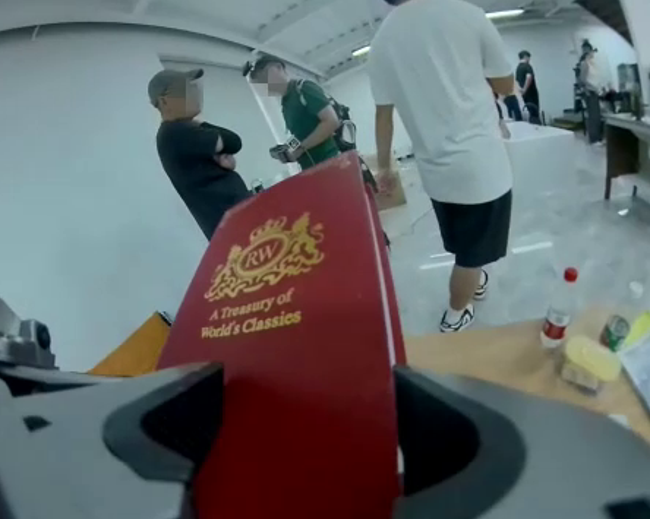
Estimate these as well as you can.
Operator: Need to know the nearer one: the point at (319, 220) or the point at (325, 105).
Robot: the point at (319, 220)
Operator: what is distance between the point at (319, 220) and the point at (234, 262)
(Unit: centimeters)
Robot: 5.9 centimetres
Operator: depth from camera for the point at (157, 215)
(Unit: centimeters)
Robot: 116.1 centimetres
